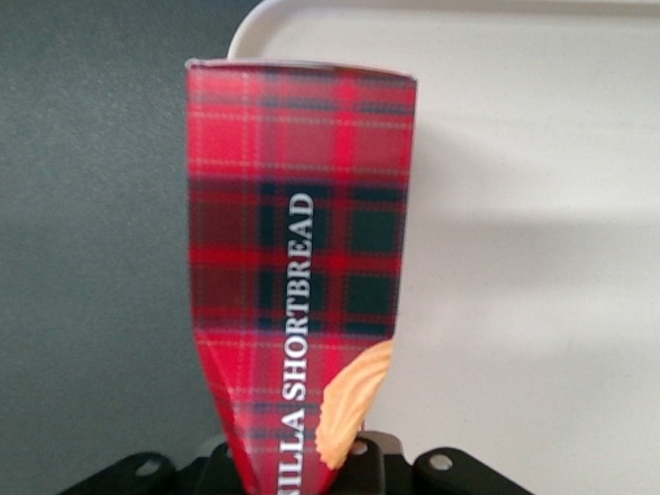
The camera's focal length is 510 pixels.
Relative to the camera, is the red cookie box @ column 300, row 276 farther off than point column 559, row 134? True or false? false
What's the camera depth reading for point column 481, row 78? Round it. 20 centimeters
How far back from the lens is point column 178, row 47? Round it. 20 centimeters
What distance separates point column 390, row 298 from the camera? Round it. 10 centimeters
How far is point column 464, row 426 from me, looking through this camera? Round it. 23 centimeters
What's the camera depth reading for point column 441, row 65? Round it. 20 centimeters
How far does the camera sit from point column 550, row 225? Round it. 21 centimeters
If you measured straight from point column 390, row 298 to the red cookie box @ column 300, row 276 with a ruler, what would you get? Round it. 2 centimeters
